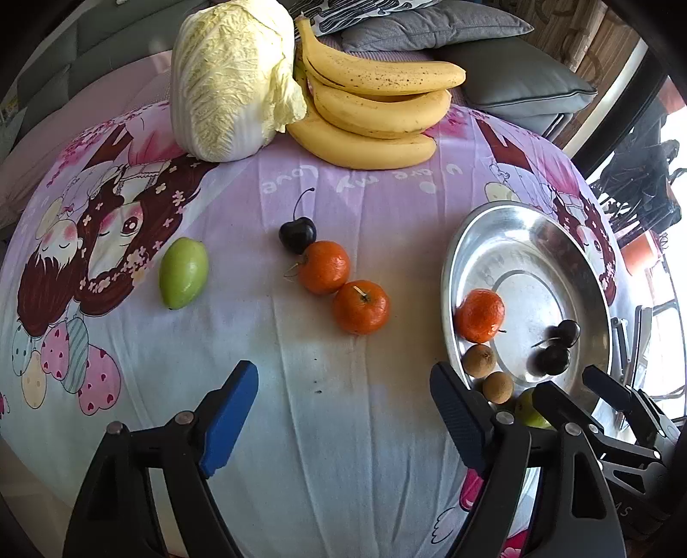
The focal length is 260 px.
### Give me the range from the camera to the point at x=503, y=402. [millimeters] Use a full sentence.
The z-distance from the camera to the point at x=503, y=402 is 173 millimeters.

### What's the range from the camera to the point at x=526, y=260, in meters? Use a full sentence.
From where the picture was taken, the point at x=526, y=260 is about 0.223 meters away.

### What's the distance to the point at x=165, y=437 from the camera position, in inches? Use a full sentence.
Along the camera's viewing axis, the point at x=165, y=437 is 2.2 inches out.

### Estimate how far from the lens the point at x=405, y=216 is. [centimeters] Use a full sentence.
Measured from the camera, the point at x=405, y=216 is 21.9 centimeters away.

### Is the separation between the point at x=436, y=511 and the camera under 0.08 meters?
no

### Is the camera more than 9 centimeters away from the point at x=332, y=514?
yes

